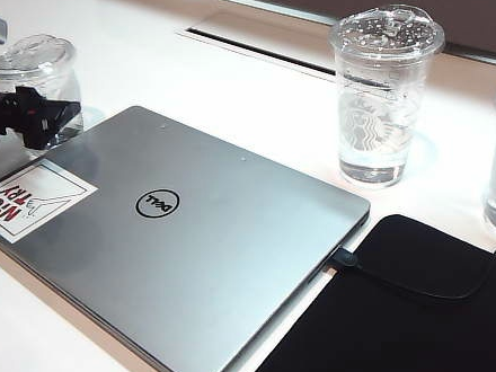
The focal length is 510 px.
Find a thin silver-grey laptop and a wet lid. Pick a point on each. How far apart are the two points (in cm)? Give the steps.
Thin silver-grey laptop: at (178, 235), depth ≈ 43.8 cm
Wet lid: at (391, 32), depth ≈ 43.3 cm
Gap in the image plane ≈ 24.9 cm
Depth gap = 43.8 - 43.3 = 0.5 cm
Distance = sqrt(gap in the image plane^2 + depth gap^2) = sqrt(24.9^2 + 0.5^2) = 24.9 cm
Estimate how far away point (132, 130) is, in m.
0.570
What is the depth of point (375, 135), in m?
0.464
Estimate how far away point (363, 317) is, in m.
0.378
